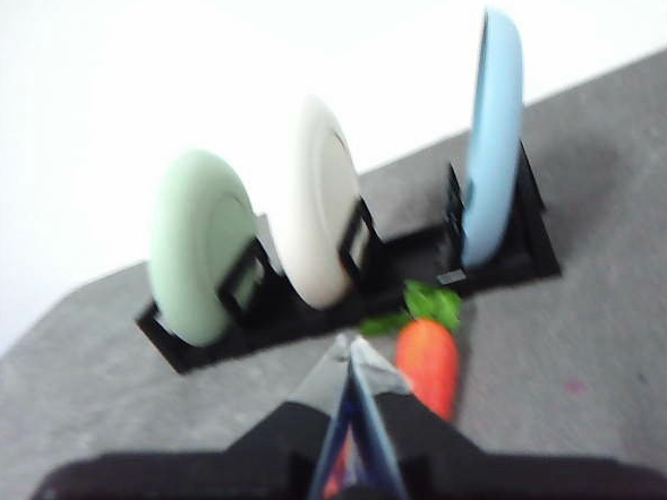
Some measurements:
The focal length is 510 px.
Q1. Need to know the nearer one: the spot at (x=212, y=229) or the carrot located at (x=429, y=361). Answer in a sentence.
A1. The carrot located at (x=429, y=361) is in front.

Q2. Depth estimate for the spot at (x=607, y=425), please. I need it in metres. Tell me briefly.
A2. 0.273 m.

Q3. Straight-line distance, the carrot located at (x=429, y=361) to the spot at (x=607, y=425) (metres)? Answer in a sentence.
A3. That's roughly 0.108 m.

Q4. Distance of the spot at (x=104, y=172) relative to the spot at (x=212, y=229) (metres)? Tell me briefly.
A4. approx 0.505 m

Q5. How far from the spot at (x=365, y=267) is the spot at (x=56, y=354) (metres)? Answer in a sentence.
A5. The distance is about 0.573 m.

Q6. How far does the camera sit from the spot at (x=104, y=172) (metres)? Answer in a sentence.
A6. Its depth is about 0.900 m.

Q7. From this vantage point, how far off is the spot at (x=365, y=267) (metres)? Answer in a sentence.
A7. I'd estimate 0.500 m.

